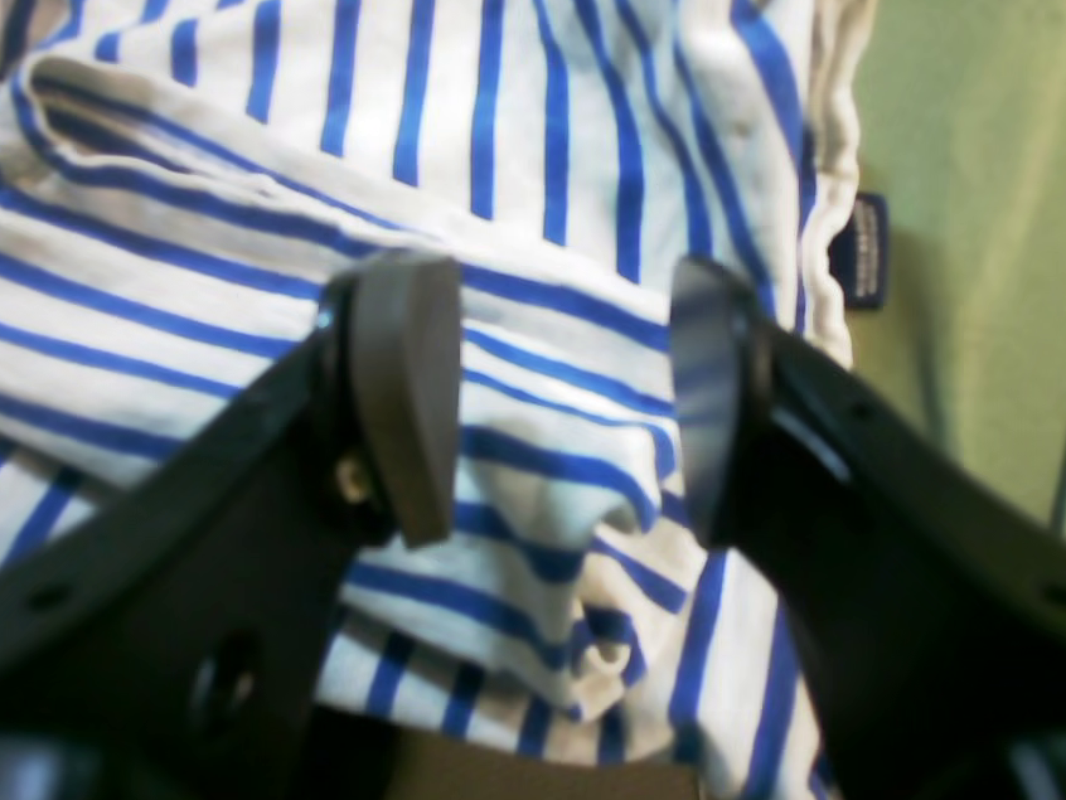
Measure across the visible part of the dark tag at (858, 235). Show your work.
Physical span ~ 3.2 cm
Opposite edges: (856, 309), (860, 193)
Apparent span = sqrt((860 - 856)**2 + (309 - 193)**2) = 116 px
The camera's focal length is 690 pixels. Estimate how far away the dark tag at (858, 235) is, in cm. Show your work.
Distance from the camera = focal length * physical span / apparent span = 690 * 3.2 / 116 = 19.0 cm
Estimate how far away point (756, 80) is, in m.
0.126
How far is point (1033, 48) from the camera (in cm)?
19.7
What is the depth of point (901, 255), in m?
0.185
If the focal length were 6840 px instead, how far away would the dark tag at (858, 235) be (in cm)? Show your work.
Distance from the camera = focal length * physical span / apparent span = 6840 * 3.2 / 116 = 188.7 cm
